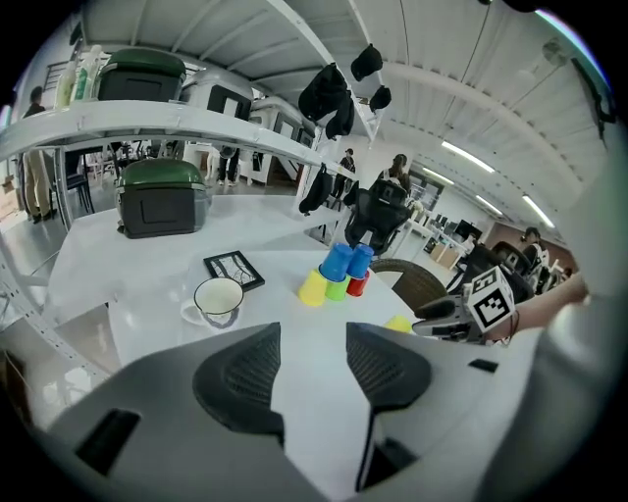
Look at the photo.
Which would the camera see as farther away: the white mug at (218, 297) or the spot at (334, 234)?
The spot at (334, 234).

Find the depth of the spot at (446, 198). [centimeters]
400.0 centimeters.

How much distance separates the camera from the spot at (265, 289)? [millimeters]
362 millimeters.

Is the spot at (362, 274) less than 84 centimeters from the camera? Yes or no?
Yes.

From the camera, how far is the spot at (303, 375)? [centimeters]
21.7 centimeters.

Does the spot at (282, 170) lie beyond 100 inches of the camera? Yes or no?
Yes.

